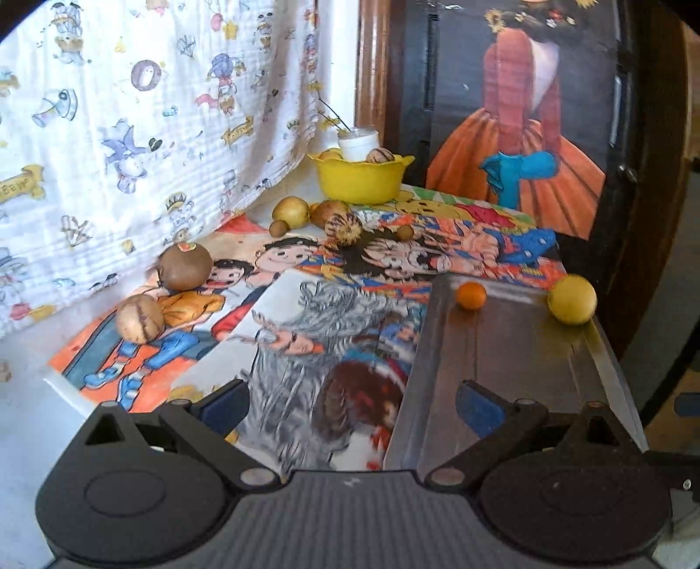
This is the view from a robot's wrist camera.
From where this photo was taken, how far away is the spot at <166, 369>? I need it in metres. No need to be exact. It's 0.23 m away.
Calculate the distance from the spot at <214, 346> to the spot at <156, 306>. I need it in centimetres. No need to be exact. Estimated: 7 cm.
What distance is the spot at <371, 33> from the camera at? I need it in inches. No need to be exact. It's roughly 22 in from the lens.
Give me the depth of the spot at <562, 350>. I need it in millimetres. I'd say 275 mm.
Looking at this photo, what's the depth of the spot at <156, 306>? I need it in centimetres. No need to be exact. Roughly 26 cm.
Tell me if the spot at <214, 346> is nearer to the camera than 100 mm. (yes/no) No
